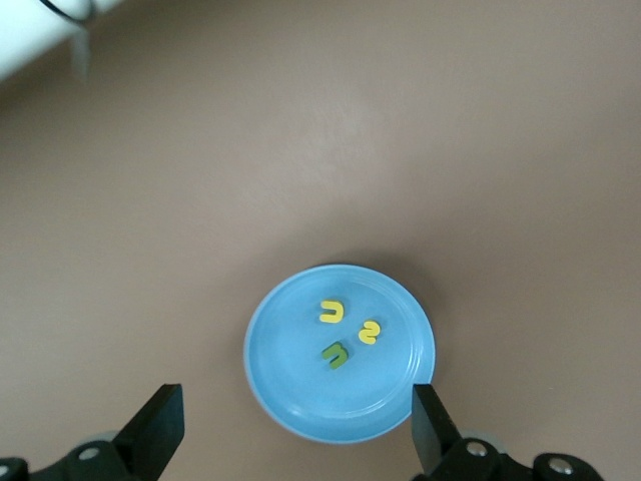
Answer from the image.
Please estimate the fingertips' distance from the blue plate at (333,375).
Something like 0.274 metres.
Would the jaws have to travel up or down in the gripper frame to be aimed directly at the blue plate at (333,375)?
It's down.
